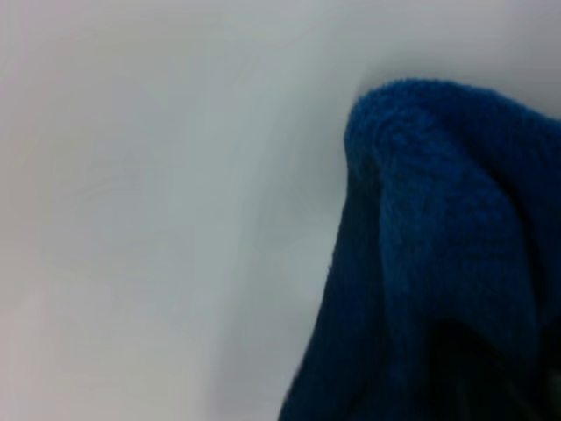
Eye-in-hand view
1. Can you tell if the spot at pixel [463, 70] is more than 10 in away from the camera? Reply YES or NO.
NO.
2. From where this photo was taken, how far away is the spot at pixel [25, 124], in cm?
Around 14.5 cm.
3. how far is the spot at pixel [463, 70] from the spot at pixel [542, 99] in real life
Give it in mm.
Around 20 mm.
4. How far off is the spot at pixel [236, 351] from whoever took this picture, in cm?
Around 13.9 cm.
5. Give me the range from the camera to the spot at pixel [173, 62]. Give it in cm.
Around 14.0 cm.
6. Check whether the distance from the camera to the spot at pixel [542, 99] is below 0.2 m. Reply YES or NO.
YES.
